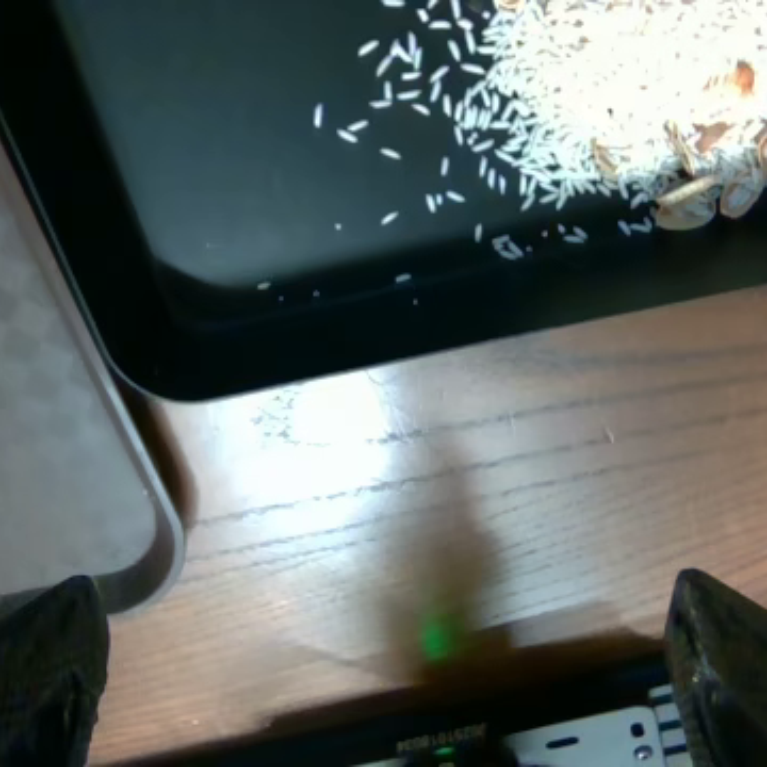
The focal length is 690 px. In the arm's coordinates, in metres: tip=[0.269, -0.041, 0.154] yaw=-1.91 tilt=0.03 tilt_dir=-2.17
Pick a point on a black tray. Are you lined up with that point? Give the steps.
Black tray: at (201, 82)
Spot straight below the gripper: (360, 279)
Offset right in the image ≈ -0.049 m
Offset up in the image ≈ 0.064 m
Image right, in the arm's axes = (cos(yaw), sin(yaw)) = (cos(-1.91), sin(-1.91)) = (-0.333, -0.943)
Image up, in the arm's axes = (-sin(yaw), cos(yaw)) = (0.943, -0.333)
Move = offset right × image right + offset up × image up = -0.049 × (-0.333, -0.943) + 0.064 × (0.943, -0.333) = (0.077, 0.025) m
Goal = tip + move = (0.269, -0.041) + (0.077, 0.025) = (0.346, -0.016) m
Distance to move = √(0.077² + 0.025²) = 0.081 m
Lined up (within 0.02 m)? 0.081 ≥ 0.02, so no
